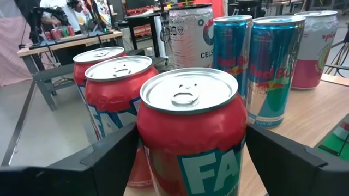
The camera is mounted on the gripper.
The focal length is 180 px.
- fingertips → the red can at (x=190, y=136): 3.1 cm
